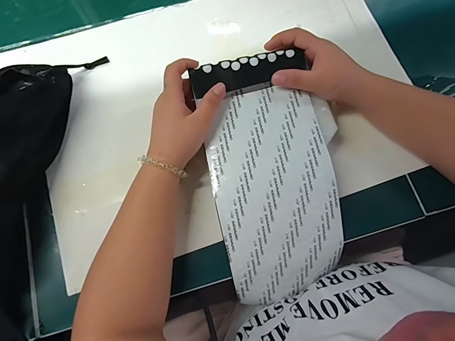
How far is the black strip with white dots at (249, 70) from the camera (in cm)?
32.3
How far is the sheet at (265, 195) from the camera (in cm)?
33.3
